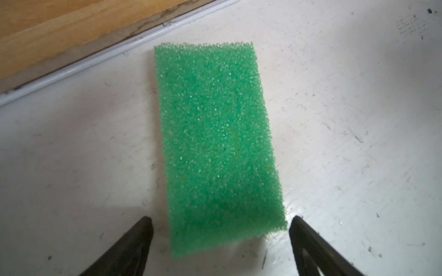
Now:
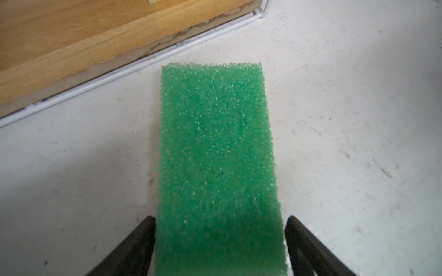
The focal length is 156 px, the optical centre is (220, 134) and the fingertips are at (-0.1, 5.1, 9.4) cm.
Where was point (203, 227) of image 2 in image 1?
[212, 199]
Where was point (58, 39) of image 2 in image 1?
[24, 16]
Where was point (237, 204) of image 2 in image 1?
[241, 176]
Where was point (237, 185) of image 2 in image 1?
[239, 159]
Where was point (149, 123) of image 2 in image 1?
[143, 108]
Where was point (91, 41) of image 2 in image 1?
[67, 19]
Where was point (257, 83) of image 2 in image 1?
[250, 62]
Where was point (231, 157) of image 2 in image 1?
[232, 134]
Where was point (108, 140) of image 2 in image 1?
[101, 128]
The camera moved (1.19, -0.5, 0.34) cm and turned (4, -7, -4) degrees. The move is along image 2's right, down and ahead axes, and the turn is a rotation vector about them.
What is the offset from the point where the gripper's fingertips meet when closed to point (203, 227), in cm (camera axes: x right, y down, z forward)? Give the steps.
In image 1: (212, 199)
Lens distortion: small
Without the rotation = (212, 199) rotated by (-4, 7, 4) degrees = (226, 212)
Disparity in x = 226 - 203 = 23 px
Pixels from centre = 226 - 220 = 6 px
Depth = (focal length · move right - pixels from centre · move ahead) / disparity = (156 · 1.19 - 6 · 0.34) / 23 = (185.64 - 2.04) / 23 = 183.6 / 23 = 8.0 cm
Right of the camera ≈ -0.9 cm
Down from the camera ≈ 4.5 cm
From the fingertips = (right, down, depth) - fingertips = (-0.9, 4.5, 8.0) - (-0.1, 5.1, 9.4) = (-0.8, -0.6, -1.4) cm
Between the fingers? maybe
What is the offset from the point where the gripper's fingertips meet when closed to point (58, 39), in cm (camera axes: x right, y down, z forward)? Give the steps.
In image 1: (24, 16)
Lens distortion: small
Without the rotation = (24, 16) rotated by (-4, 7, 4) degrees = (81, 35)
Disparity in x = 81 - 58 = 23 px
Pixels from centre = 81 - 220 = -139 px
Depth = (focal length · move right - pixels from centre · move ahead) / disparity = (156 · 1.19 - (-139) · 0.34) / 23 = (185.64 - (-47.26)) / 23 = 232.9 / 23 = 10.1 cm
Right of the camera ≈ -10.6 cm
Down from the camera ≈ -5.8 cm
From the fingertips = (right, down, depth) - fingertips = (-10.6, -5.8, 10.1) - (-0.1, 5.1, 9.4) = (-10.5, -10.9, 0.7) cm
Between the fingers? no
